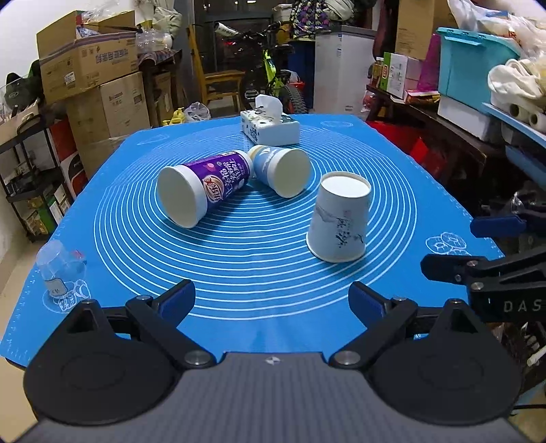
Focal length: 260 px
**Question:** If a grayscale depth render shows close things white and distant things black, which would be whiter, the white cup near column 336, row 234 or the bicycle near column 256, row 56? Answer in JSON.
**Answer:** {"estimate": "the white cup"}

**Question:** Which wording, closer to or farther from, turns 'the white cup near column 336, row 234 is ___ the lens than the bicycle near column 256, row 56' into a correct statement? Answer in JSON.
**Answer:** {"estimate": "closer to"}

